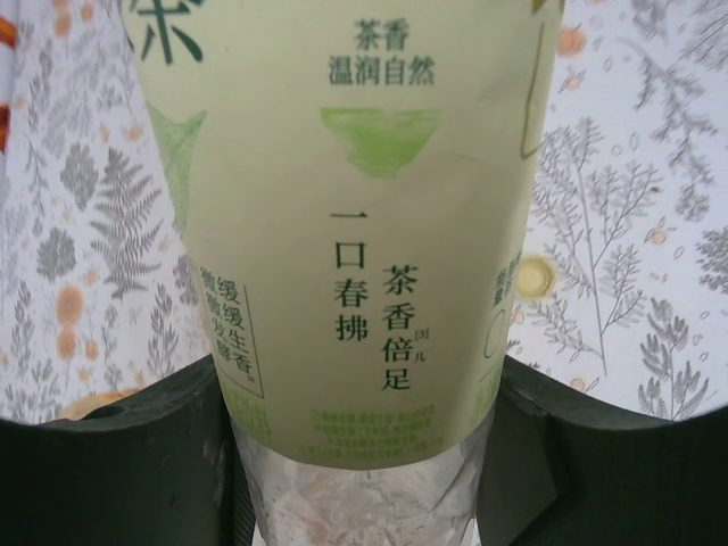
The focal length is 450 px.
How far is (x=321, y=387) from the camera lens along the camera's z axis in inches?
2.58

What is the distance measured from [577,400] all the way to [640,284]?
24.5 cm

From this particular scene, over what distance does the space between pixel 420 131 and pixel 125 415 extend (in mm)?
61

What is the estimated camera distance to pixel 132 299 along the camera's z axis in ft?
1.43

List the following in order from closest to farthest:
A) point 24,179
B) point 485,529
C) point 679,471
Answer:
point 679,471 → point 485,529 → point 24,179

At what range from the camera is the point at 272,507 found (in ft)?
0.30

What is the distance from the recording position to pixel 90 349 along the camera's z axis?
452 mm

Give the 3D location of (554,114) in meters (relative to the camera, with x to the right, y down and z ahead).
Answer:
(0.135, -0.111, 0.307)

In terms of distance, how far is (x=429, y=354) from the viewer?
6.5 cm

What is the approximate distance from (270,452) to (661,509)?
0.06 m

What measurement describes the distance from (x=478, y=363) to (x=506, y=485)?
3.5 centimetres

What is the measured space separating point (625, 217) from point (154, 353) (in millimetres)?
407

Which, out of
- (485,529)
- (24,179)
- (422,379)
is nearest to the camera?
(422,379)

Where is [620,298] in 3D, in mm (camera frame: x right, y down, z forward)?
(168, 16, 285)

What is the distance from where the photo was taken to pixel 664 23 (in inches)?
11.26

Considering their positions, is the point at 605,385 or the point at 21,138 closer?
the point at 605,385

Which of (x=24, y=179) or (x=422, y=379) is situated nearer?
(x=422, y=379)

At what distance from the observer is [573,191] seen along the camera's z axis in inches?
11.76

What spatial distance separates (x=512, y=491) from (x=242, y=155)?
7.9 centimetres

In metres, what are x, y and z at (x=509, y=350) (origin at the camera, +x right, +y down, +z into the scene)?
(0.103, 0.053, 0.307)

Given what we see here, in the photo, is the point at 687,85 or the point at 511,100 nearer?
the point at 511,100

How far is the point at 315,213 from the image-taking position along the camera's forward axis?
5.3cm

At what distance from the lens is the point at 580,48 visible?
0.30m
